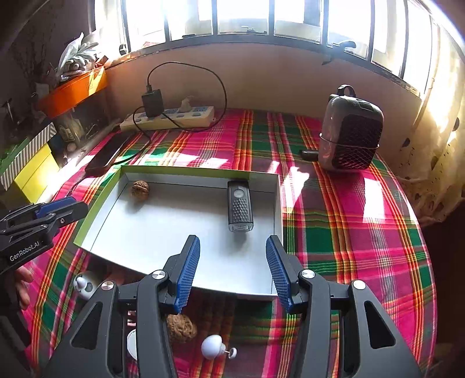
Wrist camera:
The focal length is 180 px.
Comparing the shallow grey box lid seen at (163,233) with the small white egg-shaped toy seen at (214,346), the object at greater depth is the shallow grey box lid.
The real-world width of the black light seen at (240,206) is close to 26 mm.
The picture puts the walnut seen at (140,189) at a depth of 229 mm.
